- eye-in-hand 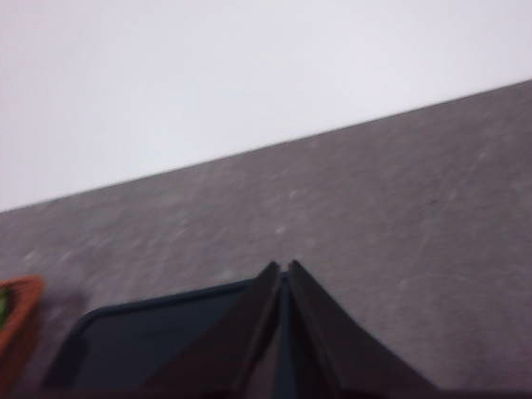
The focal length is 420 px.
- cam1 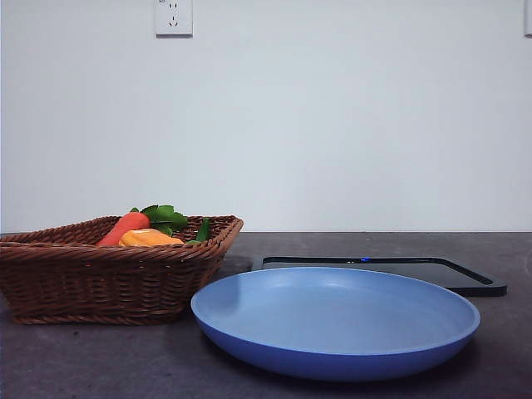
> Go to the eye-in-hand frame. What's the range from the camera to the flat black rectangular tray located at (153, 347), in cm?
41.6 centimetres
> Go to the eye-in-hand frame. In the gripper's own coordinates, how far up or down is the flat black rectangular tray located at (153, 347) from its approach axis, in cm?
Down: 23.8 centimetres
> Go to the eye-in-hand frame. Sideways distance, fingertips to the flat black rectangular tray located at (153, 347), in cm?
Left: 12.6 centimetres
